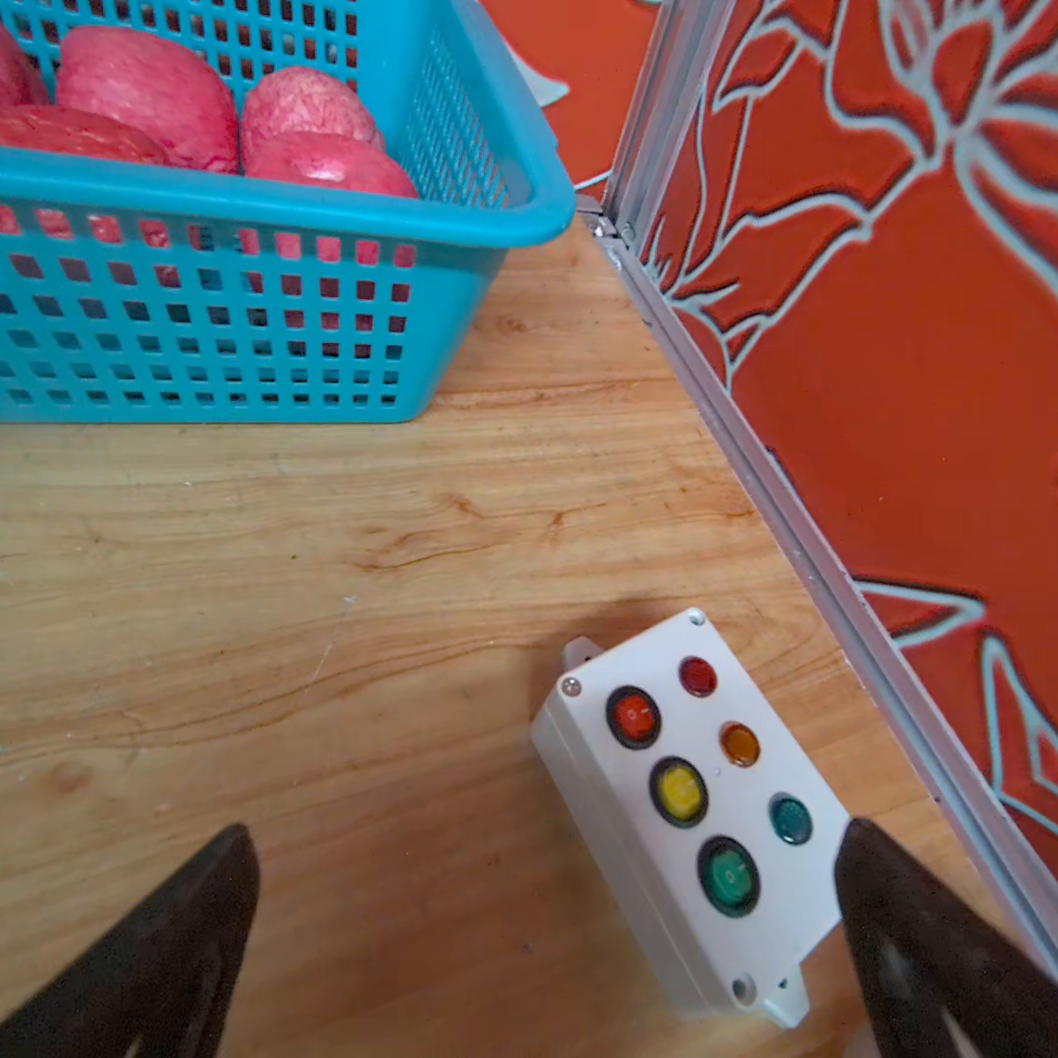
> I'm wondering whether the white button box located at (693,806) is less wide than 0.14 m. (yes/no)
Yes.
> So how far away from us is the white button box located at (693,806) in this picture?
Around 0.156 m.
